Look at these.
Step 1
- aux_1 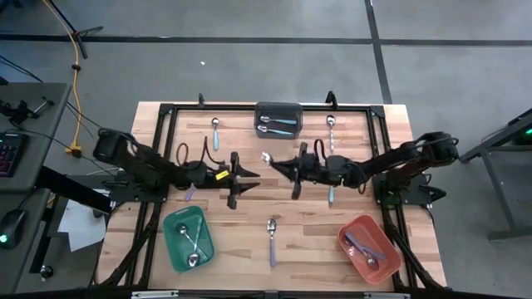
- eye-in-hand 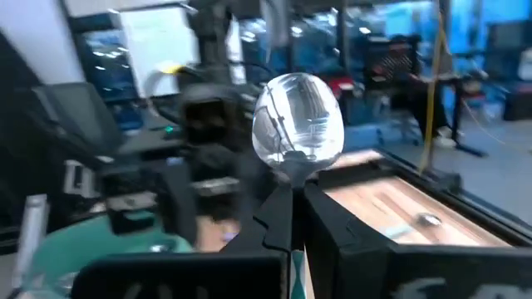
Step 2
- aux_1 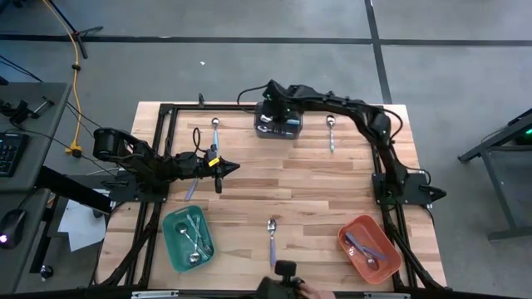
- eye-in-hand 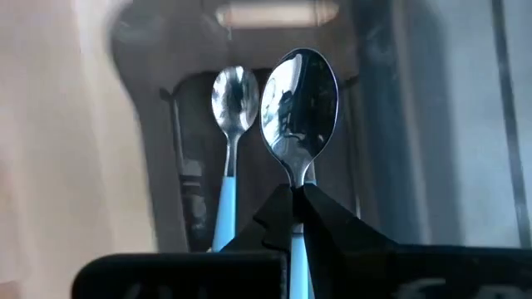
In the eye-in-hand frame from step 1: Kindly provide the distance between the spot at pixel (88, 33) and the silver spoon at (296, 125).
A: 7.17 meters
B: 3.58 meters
B

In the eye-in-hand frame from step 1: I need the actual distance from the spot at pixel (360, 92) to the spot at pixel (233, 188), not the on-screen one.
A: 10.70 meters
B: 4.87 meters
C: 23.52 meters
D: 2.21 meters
D

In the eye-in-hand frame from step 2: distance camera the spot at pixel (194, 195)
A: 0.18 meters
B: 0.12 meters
A

